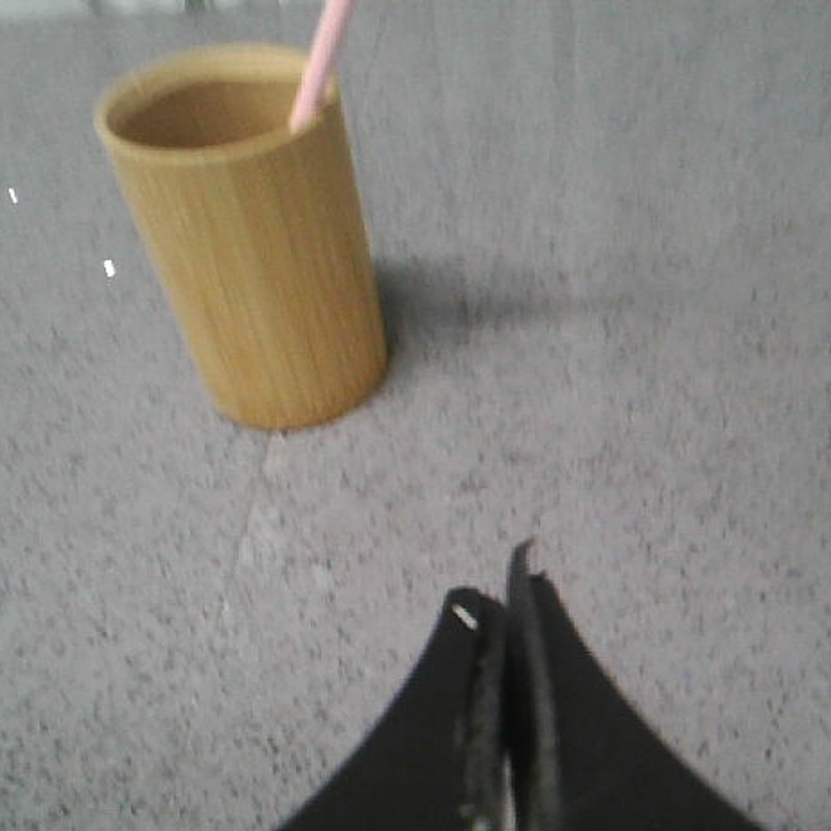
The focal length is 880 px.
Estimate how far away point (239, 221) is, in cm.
29.2
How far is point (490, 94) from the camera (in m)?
0.558
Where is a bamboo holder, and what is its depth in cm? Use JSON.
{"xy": [246, 205], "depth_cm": 28.9}
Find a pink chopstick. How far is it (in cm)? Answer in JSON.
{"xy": [334, 34], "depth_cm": 27.4}
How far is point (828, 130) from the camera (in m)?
0.497
